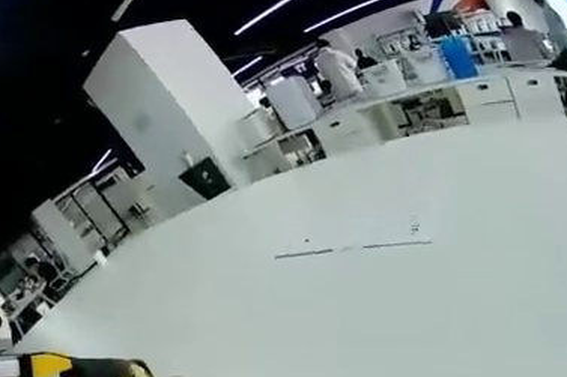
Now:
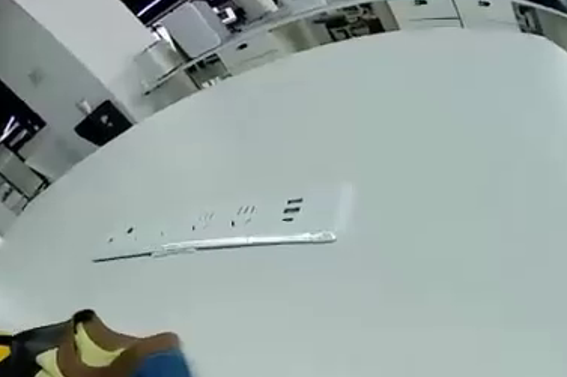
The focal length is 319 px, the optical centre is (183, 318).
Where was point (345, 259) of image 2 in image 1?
[438, 248]
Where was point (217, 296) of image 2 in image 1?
[380, 265]
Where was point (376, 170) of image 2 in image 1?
[449, 215]
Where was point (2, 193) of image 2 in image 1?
[82, 228]
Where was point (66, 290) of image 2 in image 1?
[249, 275]
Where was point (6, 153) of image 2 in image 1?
[91, 192]
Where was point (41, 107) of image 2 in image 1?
[142, 152]
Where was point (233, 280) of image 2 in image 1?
[387, 259]
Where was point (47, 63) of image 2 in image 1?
[154, 112]
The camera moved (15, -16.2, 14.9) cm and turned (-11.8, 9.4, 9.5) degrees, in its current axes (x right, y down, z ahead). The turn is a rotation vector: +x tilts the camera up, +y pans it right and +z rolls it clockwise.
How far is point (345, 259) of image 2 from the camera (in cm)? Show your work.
In image 1: (438, 248)
Lens distortion: too large to triangulate
Depth ≈ 16.0 cm
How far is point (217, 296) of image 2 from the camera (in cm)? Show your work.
In image 1: (380, 265)
Lens distortion: too large to triangulate
Depth ≈ 20.8 cm
